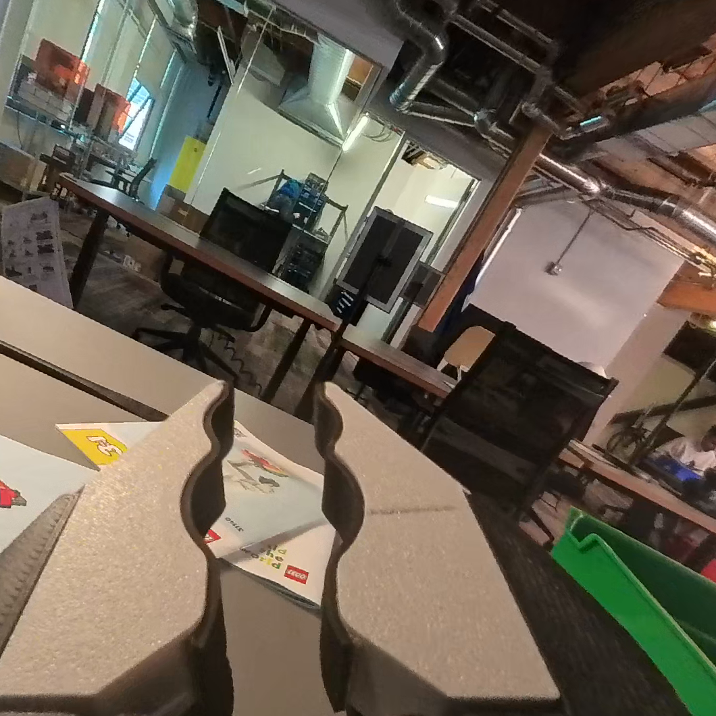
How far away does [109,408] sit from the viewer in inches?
13.68

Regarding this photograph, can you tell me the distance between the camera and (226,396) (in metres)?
0.12

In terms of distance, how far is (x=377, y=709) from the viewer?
6.7 centimetres

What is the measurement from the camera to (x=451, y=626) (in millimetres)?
70

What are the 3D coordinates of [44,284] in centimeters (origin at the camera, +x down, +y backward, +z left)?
(-29.5, -211.7, 129.3)

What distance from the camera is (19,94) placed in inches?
193.71

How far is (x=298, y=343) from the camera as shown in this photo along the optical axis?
2.59 metres

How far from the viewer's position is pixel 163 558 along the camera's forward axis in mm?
75

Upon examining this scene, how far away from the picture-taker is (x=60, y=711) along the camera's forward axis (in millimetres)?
53

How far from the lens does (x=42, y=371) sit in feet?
1.18
